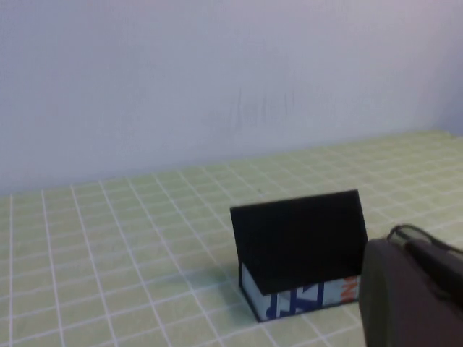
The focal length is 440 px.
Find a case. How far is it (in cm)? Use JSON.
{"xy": [301, 238], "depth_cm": 51.3}
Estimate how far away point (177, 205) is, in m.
0.720
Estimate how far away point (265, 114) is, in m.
0.898
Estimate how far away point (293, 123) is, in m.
0.932
